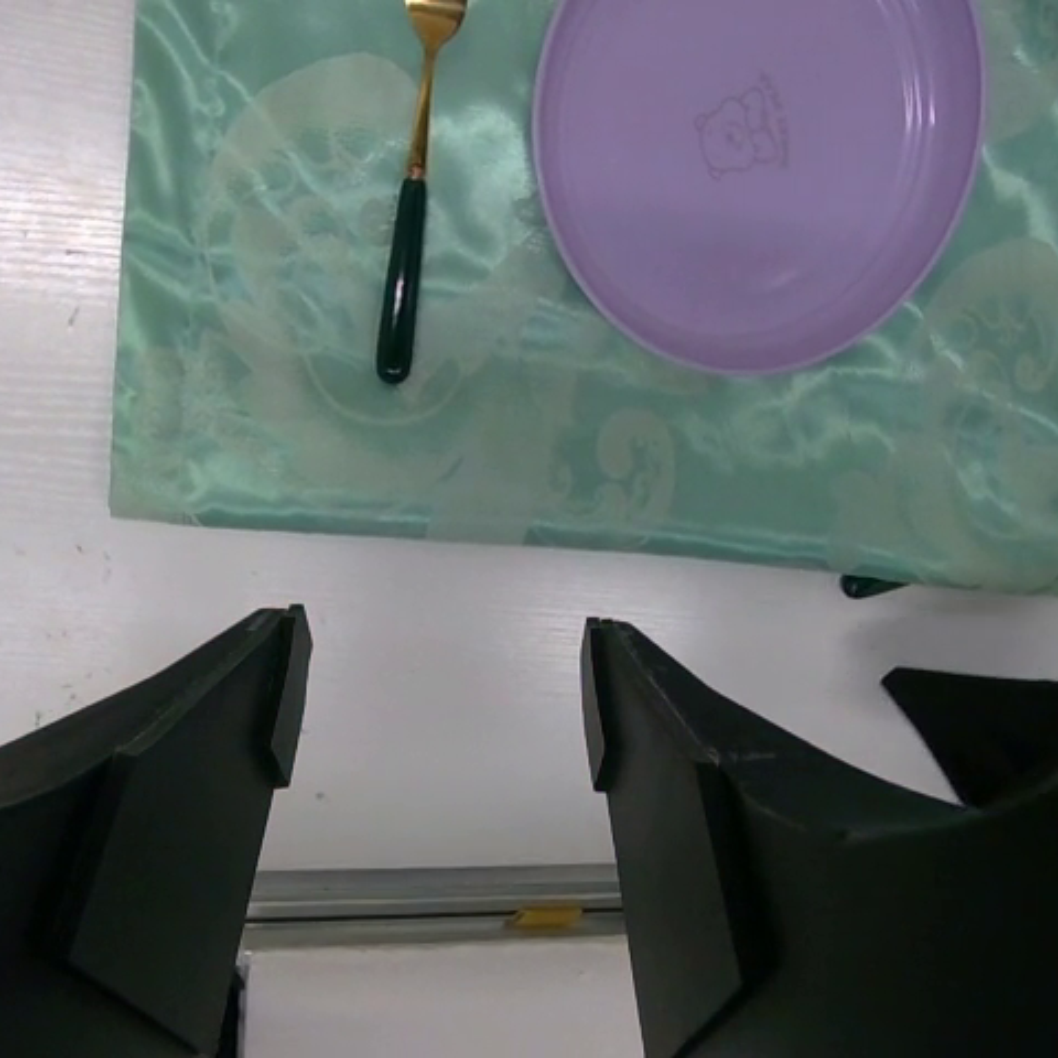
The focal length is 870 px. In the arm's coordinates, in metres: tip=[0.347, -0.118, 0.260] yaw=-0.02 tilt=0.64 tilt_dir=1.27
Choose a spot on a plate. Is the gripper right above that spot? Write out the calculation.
Plate: at (754, 164)
Spot straight below the gripper: (353, 427)
Offset right in the image: about 0.176 m
Offset up in the image: about 0.112 m
Image right, in the arm's axes = (cos(yaw), sin(yaw)) = (cos(-0.02), sin(-0.02)) = (1.000, -0.020)
Image up, in the arm's axes = (-sin(yaw), cos(yaw)) = (0.020, 1.000)
Move = offset right * image right + offset up * image up = 0.176 * (1.000, -0.020) + 0.112 * (0.020, 1.000) = (0.178, 0.108) m
Target = tip + move = (0.347, -0.118) + (0.178, 0.108) = (0.525, -0.010) m
Distance to move = sqrt(0.178^2 + 0.108^2) = 0.208 m
Lined up (within 0.02 m)? 0.208 >= 0.02, so no
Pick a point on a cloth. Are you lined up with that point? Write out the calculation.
Cloth: at (990, 446)
Spot straight below the gripper: (353, 427)
Offset right in the image: about 0.315 m
Offset up in the image: about -0.016 m
Image right, in the arm's axes = (cos(yaw), sin(yaw)) = (cos(-0.02), sin(-0.02)) = (1.000, -0.020)
Image up, in the arm's axes = (-sin(yaw), cos(yaw)) = (0.020, 1.000)
Move = offset right * image right + offset up * image up = 0.315 * (1.000, -0.020) + (-0.016) * (0.020, 1.000) = (0.315, -0.022) m
Target = tip + move = (0.347, -0.118) + (0.315, -0.022) = (0.662, -0.140) m
Distance to move = sqrt(0.315^2 + (-0.022)^2) = 0.316 m
Lined up (within 0.02 m)? 0.316 >= 0.02, so no
